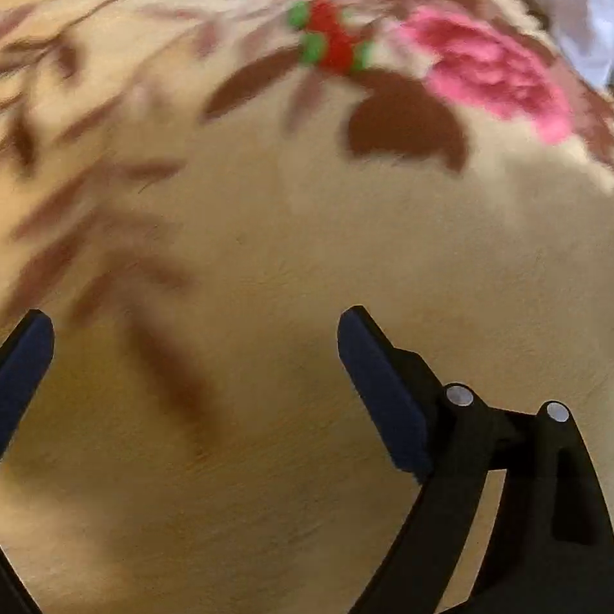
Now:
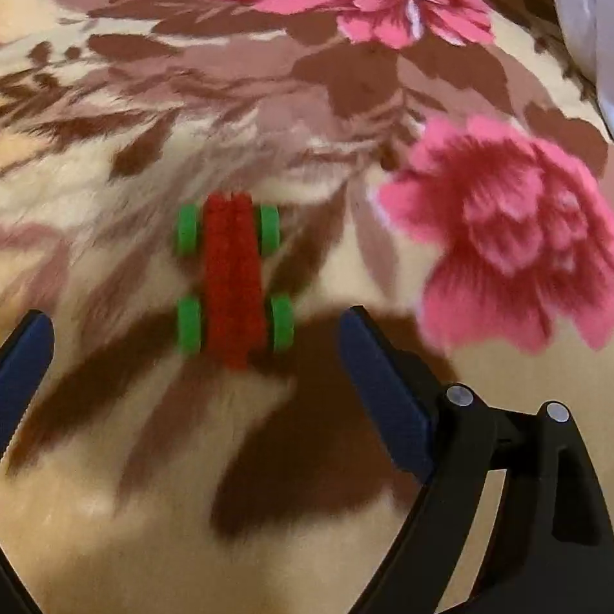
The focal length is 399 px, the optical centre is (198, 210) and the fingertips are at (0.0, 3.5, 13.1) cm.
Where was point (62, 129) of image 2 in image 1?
out of view
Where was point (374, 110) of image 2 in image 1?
out of view
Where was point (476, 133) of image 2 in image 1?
[455, 19]
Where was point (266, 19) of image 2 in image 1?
out of view
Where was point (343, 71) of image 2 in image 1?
out of view
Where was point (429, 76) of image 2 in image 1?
out of view
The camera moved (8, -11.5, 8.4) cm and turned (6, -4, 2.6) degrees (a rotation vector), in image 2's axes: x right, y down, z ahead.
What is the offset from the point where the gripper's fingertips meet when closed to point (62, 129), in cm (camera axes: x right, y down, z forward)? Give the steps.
Match in image 1: out of view, so can't triangulate
Depth by eye: about 21.7 cm
Right of the camera: about -7.8 cm
Down from the camera: about -4.7 cm
Offset = (right, down, depth) - fingertips = (-7.8, -4.7, 21.7) - (0.0, 3.5, 13.1) = (-7.8, -8.2, 8.6) cm
Would the fingertips close on that exact spot? no
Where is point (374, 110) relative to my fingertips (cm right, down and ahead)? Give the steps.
Match in image 1: out of view, so can't triangulate
Depth by eye: about 22.5 cm
Right of the camera: about 10.9 cm
Down from the camera: about -6.2 cm
Offset = (right, down, depth) - fingertips = (10.9, -6.2, 22.5) - (0.0, 3.5, 13.1) = (10.9, -9.7, 9.4) cm
Would the fingertips close on that exact spot? no
